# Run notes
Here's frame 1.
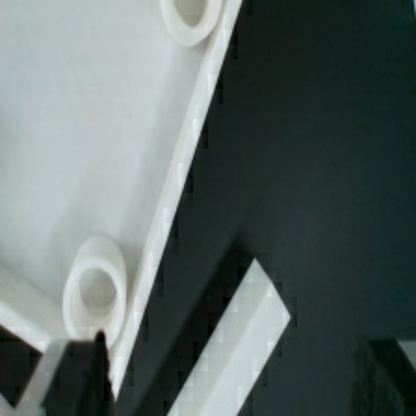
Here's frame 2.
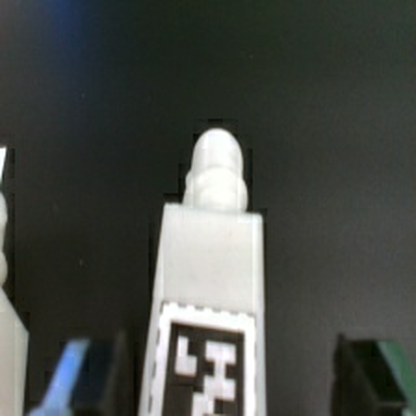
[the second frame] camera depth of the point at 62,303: 11.4 centimetres
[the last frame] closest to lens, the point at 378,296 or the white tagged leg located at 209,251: the white tagged leg located at 209,251
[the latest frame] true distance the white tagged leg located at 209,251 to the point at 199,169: 3.0 centimetres
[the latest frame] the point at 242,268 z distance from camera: 8.6 centimetres
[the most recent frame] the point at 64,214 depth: 12.8 centimetres
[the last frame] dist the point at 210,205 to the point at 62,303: 6.2 centimetres
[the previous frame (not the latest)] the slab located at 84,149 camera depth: 17.8 centimetres
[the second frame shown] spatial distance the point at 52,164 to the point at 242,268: 10.1 centimetres
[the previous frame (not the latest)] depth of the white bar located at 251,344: 19.4 centimetres
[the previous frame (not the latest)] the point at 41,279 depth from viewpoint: 18.0 centimetres
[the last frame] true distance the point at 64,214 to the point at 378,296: 13.2 centimetres
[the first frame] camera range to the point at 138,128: 18.4 centimetres
